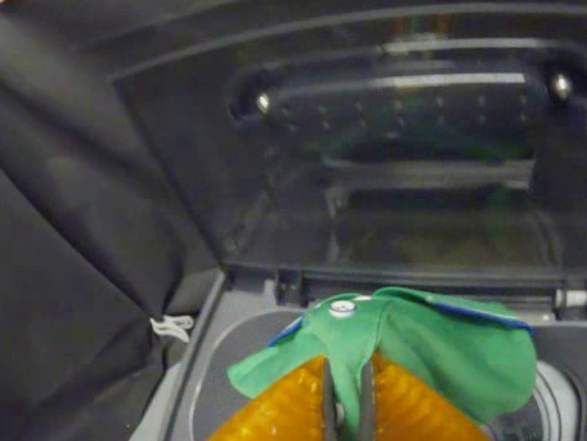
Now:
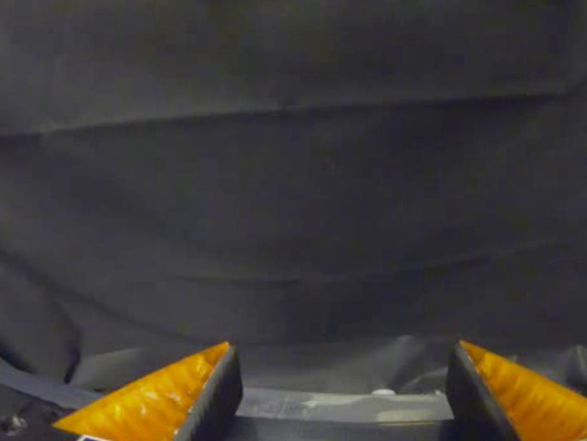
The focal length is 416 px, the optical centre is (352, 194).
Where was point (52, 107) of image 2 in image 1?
out of view
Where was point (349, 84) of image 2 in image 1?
out of view
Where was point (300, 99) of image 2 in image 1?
out of view
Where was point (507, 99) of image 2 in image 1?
out of view
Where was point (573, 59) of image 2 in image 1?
out of view
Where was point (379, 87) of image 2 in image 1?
out of view
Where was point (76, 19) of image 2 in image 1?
out of view
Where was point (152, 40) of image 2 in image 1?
out of view
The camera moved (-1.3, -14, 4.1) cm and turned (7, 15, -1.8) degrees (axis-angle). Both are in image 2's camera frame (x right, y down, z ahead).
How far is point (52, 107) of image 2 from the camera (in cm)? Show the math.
Match in image 1: out of view, so can't triangulate
Depth ~ 36.2 cm
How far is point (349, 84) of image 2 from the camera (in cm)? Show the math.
Match in image 1: out of view, so can't triangulate
Depth ~ 38.1 cm
